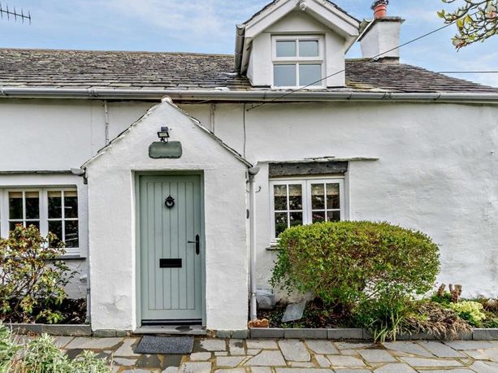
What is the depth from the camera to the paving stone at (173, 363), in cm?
428.1
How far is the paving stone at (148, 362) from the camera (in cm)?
428.1
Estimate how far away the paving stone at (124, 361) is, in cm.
428.1
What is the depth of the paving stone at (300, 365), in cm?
422.7
